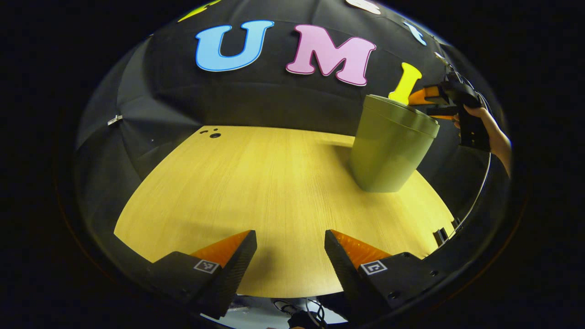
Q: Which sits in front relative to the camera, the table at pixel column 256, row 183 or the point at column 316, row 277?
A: point at column 316, row 277
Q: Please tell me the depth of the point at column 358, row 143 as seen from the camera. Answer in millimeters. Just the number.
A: 446
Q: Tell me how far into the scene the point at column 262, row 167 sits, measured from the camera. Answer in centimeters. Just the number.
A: 46.6
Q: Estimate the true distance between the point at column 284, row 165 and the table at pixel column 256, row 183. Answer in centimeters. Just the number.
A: 12.9
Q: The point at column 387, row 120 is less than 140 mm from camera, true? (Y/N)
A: N
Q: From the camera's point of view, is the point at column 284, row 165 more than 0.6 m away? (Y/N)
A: N
